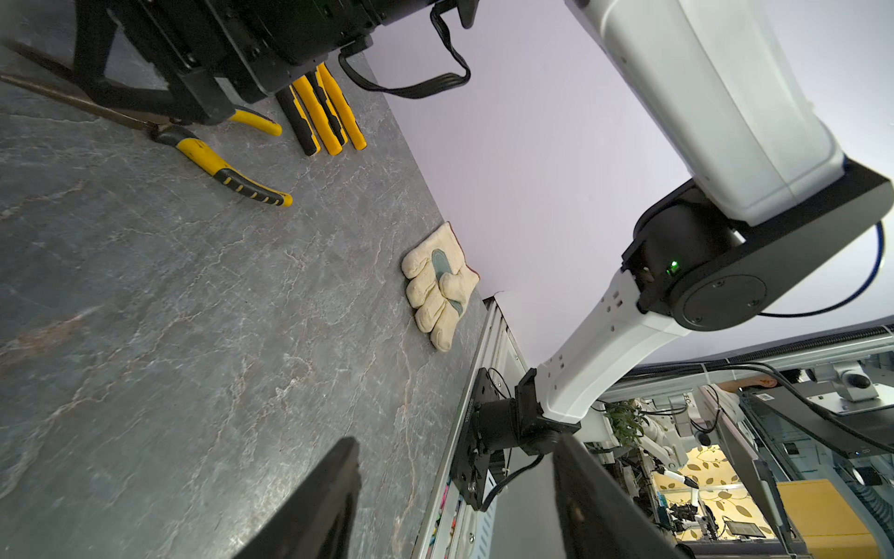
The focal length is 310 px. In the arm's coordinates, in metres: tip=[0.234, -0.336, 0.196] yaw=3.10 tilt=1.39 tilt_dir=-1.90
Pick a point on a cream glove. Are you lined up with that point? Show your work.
Cream glove: pixel (439, 274)
Going straight down, the gripper lands at: (168, 513)
Offset right in the image ≈ 0.213 m
Offset up in the image ≈ 0.326 m
Image right, in the arm's axes = (cos(yaw), sin(yaw)) = (cos(3.10), sin(3.10)) = (-0.999, 0.042)
Image up, in the arm's axes = (-sin(yaw), cos(yaw)) = (-0.042, -0.999)
Move = offset right × image right + offset up × image up = 0.213 × (-0.999, 0.042) + 0.326 × (-0.042, -0.999) = (-0.226, -0.317) m
Target = tip + move = (0.234, -0.336) + (-0.226, -0.317) = (0.008, -0.653) m
Length of the move = √((-0.226)² + (-0.317)²) = 0.389 m
Lined up (within 0.02 m)? 0.389 ≥ 0.02, so no
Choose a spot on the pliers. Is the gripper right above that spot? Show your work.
Pliers: pixel (165, 132)
Going straight down, the gripper lands at: (168, 513)
Offset right in the image ≈ -0.117 m
Offset up in the image ≈ 0.191 m
Image right, in the arm's axes = (cos(yaw), sin(yaw)) = (cos(3.10), sin(3.10)) = (-0.999, 0.042)
Image up, in the arm's axes = (-sin(yaw), cos(yaw)) = (-0.042, -0.999)
Move = offset right × image right + offset up × image up = -0.117 × (-0.999, 0.042) + 0.191 × (-0.042, -0.999) = (0.109, -0.196) m
Target = tip + move = (0.234, -0.336) + (0.109, -0.196) = (0.343, -0.532) m
Length of the move = √(0.109² + (-0.196)²) = 0.224 m
Lined up (within 0.02 m)? 0.224 ≥ 0.02, so no
